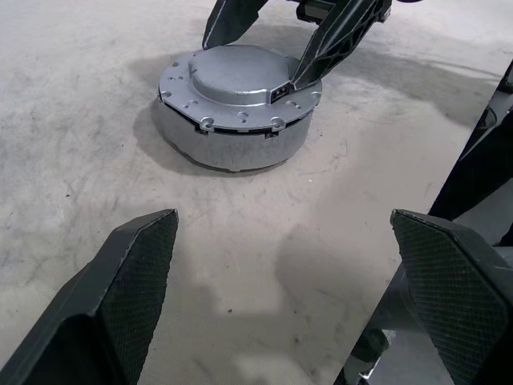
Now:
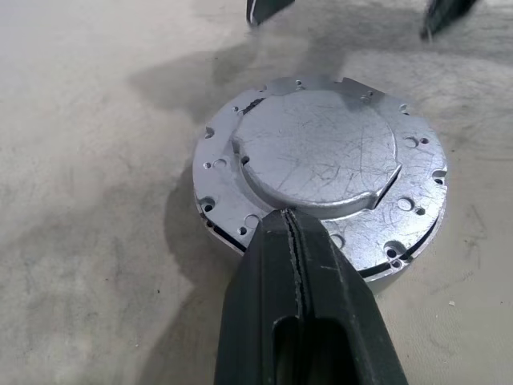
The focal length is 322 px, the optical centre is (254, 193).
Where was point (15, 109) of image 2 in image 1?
[43, 36]
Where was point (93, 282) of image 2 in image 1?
[78, 134]
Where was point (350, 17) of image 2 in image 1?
[309, 29]
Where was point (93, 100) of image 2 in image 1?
[104, 41]
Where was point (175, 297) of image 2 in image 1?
[132, 150]
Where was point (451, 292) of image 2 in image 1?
[312, 176]
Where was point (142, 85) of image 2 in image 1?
[143, 39]
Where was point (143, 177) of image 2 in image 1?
[128, 88]
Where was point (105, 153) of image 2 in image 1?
[105, 71]
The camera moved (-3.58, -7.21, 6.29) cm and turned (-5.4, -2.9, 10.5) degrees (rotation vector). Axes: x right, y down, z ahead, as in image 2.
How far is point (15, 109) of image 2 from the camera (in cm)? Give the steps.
Match in image 1: (43, 36)
Lens distortion: small
With the camera's turn undone = (43, 36) rotated by (5.4, 2.9, -10.5) degrees = (29, 44)
Shift in y = 44 − 109 = -65 px
Pixels from centre = 44 − 193 = -149 px
Depth = (focal length × move down − pixels from centre × move ahead) / shift = (322 × (-7.21) − (-149) × 6.29) / (-65) = (-2321.62 − (-937.21)) / (-65) = -1384.41 / (-65) = 21.3 cm
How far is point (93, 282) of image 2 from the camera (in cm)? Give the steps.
Match in image 1: (78, 134)
Lens distortion: small
With the camera's turn undone = (78, 134) rotated by (5.4, 2.9, -10.5) degrees = (85, 136)
Shift in y = 136 − 282 = -146 px
Pixels from centre = 136 − 193 = -57 px
Depth = (focal length × move down − pixels from centre × move ahead) / shift = (322 × (-7.21) − (-57) × 6.29) / (-146) = (-2321.62 − (-358.53)) / (-146) = -1963.09 / (-146) = 13.4 cm
